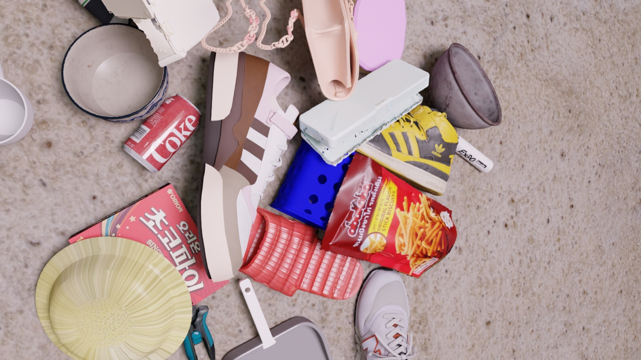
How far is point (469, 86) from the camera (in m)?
0.699
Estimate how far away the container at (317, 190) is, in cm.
65.1
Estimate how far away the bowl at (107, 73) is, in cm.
54.9
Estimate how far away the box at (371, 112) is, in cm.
62.4
